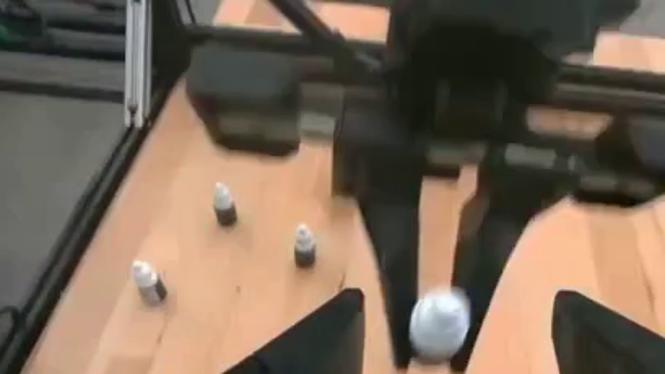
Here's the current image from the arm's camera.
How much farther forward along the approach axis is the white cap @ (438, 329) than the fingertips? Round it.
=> 5 centimetres
